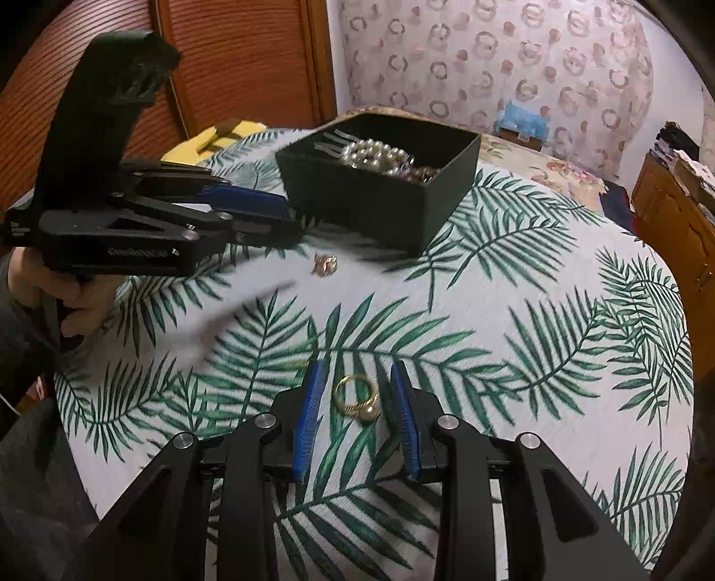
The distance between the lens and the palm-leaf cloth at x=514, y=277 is 16.6 centimetres.
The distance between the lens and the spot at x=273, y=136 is 37.9 centimetres.
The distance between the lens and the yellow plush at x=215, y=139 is 58.9 centimetres.
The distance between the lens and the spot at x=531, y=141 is 128.0 centimetres.
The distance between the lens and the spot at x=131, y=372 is 14.4 centimetres.
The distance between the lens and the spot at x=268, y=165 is 30.3 centimetres.
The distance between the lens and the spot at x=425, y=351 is 14.2 centimetres.
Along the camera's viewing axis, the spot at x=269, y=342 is 15.3 centimetres out.
